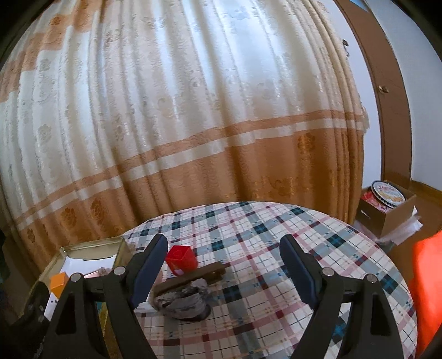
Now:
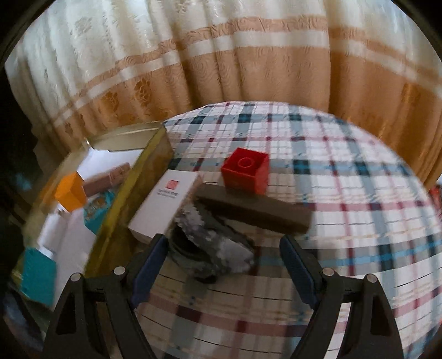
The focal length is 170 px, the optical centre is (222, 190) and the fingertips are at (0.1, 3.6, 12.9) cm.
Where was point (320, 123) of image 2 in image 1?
[228, 211]
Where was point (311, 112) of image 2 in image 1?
[221, 205]
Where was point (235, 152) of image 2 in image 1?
[171, 248]
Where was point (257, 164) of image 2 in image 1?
[185, 252]
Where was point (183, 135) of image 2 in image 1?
[136, 245]
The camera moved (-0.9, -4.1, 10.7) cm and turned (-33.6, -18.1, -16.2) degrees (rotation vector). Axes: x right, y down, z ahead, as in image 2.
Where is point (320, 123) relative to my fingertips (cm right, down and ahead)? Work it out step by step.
Same point in image 1: (228, 211)
Lens distortion: too large to triangulate
Depth ≈ 21.6 cm
Right of the camera ≈ 15.0 cm
Down from the camera ≈ -10.3 cm
From the fingertips = (right, down, depth) − fingertips = (15.0, -10.3, 21.6) − (0.1, 3.6, 12.9) = (14.9, -13.9, 8.7) cm
If I closed now, would that point be between the fingertips? no
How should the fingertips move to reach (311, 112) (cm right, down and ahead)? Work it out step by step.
Same point in image 1: (221, 205)
Lens distortion: too large to triangulate
Depth ≈ 23.9 cm
Right of the camera ≈ 15.1 cm
Down from the camera ≈ -13.3 cm
From the fingertips = (right, down, depth) − fingertips = (15.1, -13.3, 23.9) − (0.1, 3.6, 12.9) = (15.0, -16.9, 11.0) cm
If I closed now, would that point be between the fingertips? no
